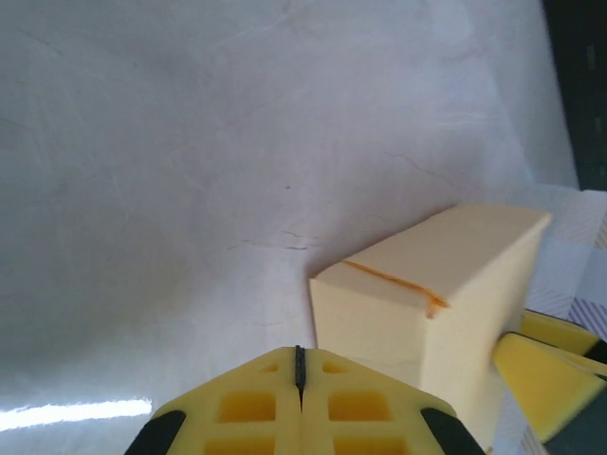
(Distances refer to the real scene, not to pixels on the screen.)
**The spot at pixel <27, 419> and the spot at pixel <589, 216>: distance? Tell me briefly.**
593 mm or so.

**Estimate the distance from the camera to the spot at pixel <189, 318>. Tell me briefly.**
104 mm from the camera.

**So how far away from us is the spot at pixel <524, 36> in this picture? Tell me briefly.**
It's roughly 207 mm from the lens.

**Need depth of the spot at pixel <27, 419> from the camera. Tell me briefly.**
Approximately 82 mm.

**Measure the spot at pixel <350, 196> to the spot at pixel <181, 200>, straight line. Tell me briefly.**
My estimate is 66 mm.

